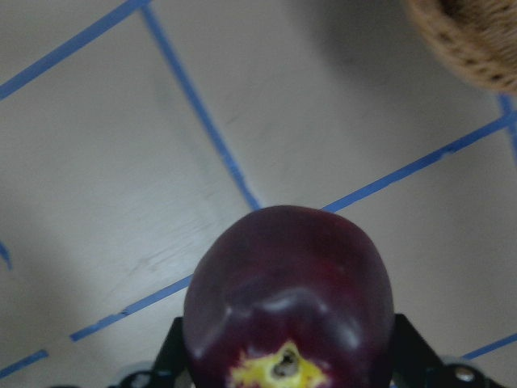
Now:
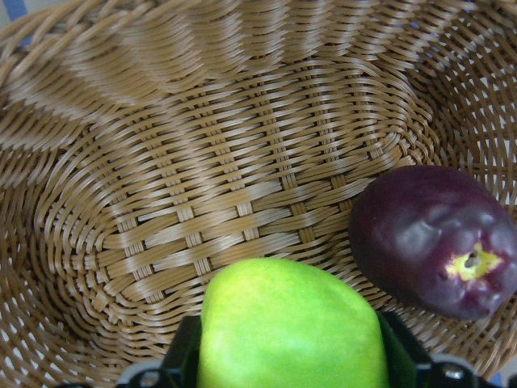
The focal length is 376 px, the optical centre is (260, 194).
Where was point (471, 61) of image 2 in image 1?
out of view
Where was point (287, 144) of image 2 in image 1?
out of view
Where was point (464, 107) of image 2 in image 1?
out of view
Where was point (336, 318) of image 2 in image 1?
out of view
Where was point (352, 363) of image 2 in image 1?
out of view
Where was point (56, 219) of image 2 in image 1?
out of view
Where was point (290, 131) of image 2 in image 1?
out of view
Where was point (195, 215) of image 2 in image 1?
out of view
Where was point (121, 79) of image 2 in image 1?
out of view
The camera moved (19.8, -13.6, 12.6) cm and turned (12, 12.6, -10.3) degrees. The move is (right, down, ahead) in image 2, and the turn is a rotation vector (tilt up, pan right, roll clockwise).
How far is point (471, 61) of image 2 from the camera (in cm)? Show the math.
Same point in image 1: out of view, so can't triangulate
Depth by eye ~ 21.7 cm
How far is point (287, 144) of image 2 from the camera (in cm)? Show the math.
Same point in image 1: out of view, so can't triangulate
Depth by eye ~ 22.7 cm
